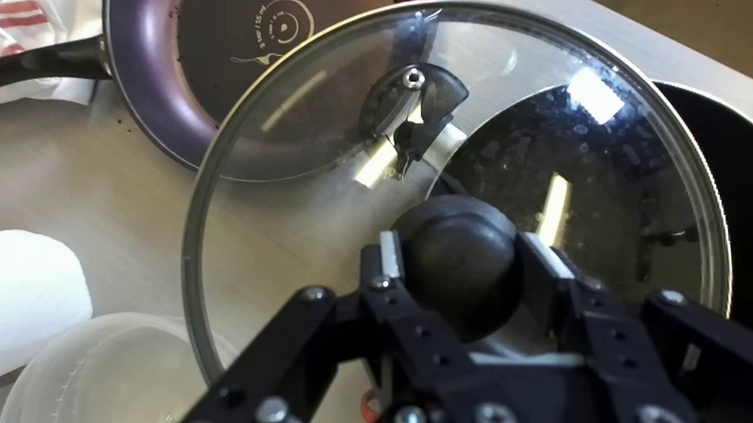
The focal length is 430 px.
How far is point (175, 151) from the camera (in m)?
0.40
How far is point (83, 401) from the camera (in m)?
0.46
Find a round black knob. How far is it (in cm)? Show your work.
Pixel: (462, 264)
Opposite edges: (446, 194), (480, 338)
Span in the image = √((480 - 446)² + (338 - 194)²) = 148 px
True span ≈ 5.6 cm
Distance = focal length × true span / span in the image = 430 × 5.6 / 148 = 16.3 cm
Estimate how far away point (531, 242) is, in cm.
15.6
